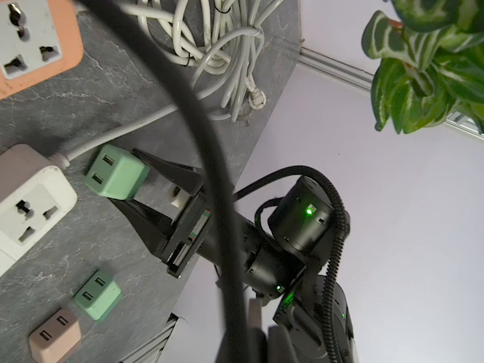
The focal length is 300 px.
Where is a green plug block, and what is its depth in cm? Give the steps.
Pixel: (116, 175)
Edge pixels: (94, 162), (138, 187)
Apparent span = √((138 - 94)² + (187 - 162)²) = 51 px
Actual span ≈ 4.1 cm
Depth = focal length · actual span / apparent span = 300 · 4.1 / 51 = 24.1 cm
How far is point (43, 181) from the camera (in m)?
0.198
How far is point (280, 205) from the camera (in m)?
0.282
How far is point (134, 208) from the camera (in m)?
0.264
